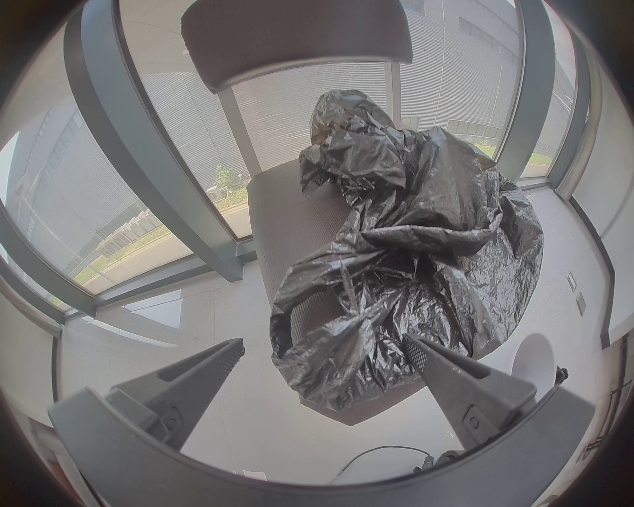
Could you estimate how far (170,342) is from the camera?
0.527 metres

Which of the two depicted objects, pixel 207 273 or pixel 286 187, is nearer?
pixel 286 187

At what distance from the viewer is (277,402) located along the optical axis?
416 millimetres

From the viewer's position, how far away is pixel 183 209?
38.7cm

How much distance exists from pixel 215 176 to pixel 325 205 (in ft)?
1.662

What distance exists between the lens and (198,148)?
1.405 feet

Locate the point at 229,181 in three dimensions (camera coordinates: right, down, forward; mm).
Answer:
(-313, -260, 546)

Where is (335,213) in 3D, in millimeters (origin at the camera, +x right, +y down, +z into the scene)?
(24, -50, 207)

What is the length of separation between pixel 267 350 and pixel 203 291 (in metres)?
0.407

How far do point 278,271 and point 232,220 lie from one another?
0.581m

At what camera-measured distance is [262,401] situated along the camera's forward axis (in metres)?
0.418

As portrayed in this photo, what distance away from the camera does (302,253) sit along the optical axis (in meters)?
0.184

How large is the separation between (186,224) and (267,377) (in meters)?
0.520

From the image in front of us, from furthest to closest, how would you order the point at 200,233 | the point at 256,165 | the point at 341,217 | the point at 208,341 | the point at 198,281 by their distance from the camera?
the point at 198,281, the point at 208,341, the point at 200,233, the point at 256,165, the point at 341,217

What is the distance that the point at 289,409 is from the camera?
403mm

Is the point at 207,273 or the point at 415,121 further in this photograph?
the point at 207,273

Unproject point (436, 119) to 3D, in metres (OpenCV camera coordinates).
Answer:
(0.470, -0.524, 0.471)

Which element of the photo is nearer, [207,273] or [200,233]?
[200,233]

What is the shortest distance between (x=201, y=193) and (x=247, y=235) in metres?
0.289

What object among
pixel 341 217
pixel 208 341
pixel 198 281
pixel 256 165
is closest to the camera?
pixel 341 217

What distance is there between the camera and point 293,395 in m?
0.428

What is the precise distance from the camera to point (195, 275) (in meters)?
0.730

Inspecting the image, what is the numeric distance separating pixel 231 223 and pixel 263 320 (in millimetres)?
406
